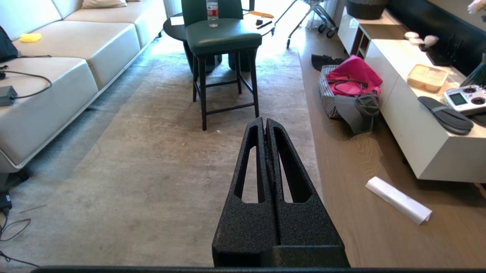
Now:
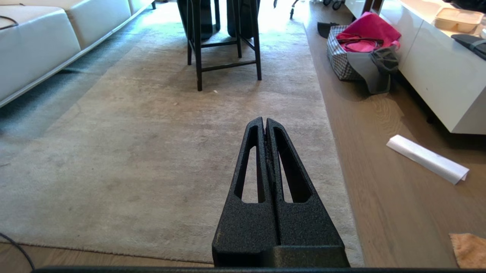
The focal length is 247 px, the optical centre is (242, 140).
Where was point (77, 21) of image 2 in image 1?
[96, 67]
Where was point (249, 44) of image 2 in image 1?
[248, 87]
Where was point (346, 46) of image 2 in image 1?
[335, 87]
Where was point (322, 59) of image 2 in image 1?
[314, 95]
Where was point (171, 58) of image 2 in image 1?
[178, 94]
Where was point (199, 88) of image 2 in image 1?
[204, 128]
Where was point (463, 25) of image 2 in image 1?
[429, 86]
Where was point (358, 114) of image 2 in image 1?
[343, 155]
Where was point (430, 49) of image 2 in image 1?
[404, 101]
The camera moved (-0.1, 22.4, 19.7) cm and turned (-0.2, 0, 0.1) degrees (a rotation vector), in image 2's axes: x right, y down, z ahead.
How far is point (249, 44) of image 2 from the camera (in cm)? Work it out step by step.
Same point in image 1: (248, 87)
Lens distortion: small
Corrected for the turn = (248, 87) rotated by (0.2, 0, -0.1) degrees = (248, 86)
Parallax in y = 86 − 44 = 42 px
Pixels from centre = 86 − 140 = -54 px
Depth = (focal length × move down − pixels from centre × move ahead) ÷ parallax = (247 × 22.4 − (-54) × 19.7) ÷ 42 = (5532.8 − (-1063.8)) ÷ 42 = 6596.6 ÷ 42 = 157.1 cm
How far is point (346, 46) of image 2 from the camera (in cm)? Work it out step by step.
Same point in image 1: (335, 87)
Lens distortion: small
Corrected for the turn = (335, 87) rotated by (0.2, 0, -0.1) degrees = (335, 86)
Parallax in y = 86 − 46 = 40 px
Pixels from centre = 86 − 140 = -54 px
Depth = (focal length × move down − pixels from centre × move ahead) ÷ parallax = (247 × 22.4 − (-54) × 19.7) ÷ 40 = (5532.8 − (-1063.8)) ÷ 40 = 6596.6 ÷ 40 = 164.9 cm
